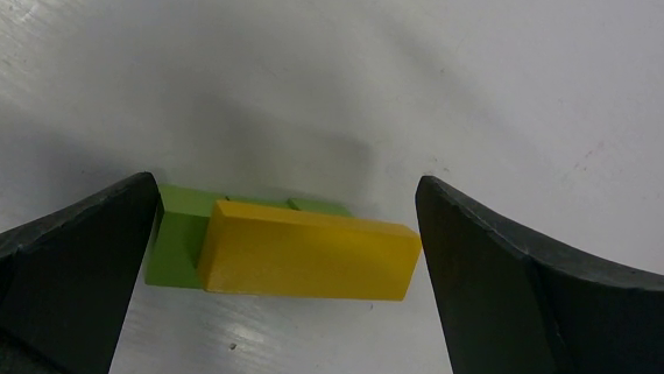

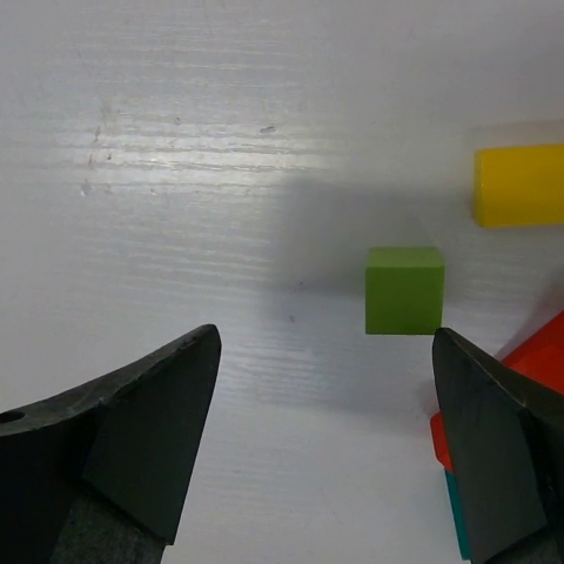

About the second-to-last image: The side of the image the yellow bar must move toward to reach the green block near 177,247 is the left.
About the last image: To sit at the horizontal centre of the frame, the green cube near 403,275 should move left.
